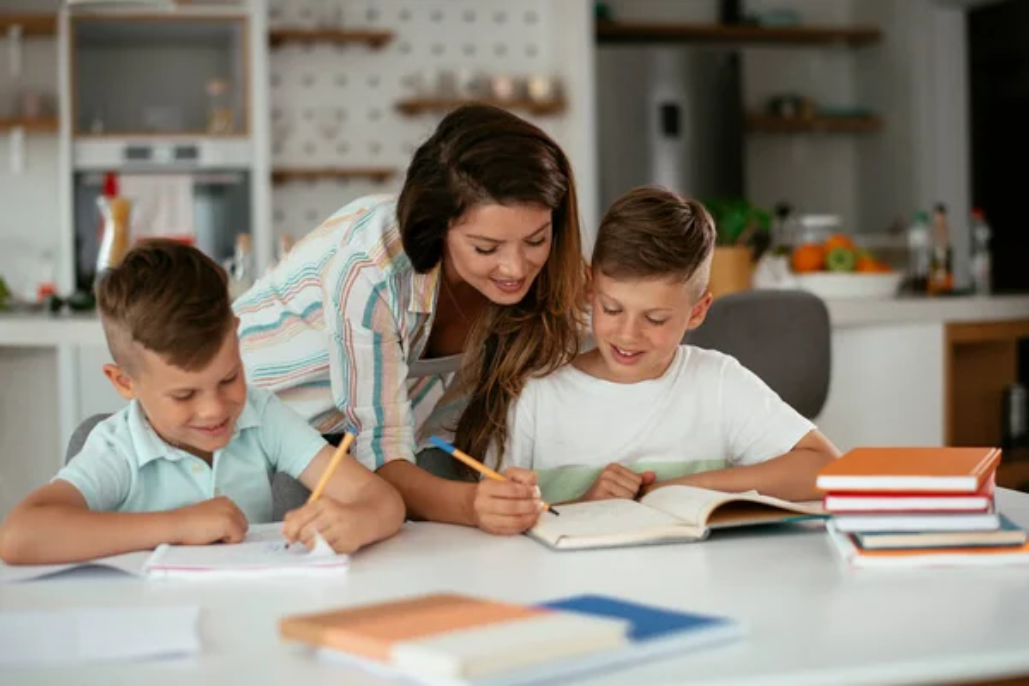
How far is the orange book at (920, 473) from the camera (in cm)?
130.5
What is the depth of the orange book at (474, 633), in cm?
91.7
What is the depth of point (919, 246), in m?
4.480
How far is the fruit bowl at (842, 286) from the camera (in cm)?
407.4
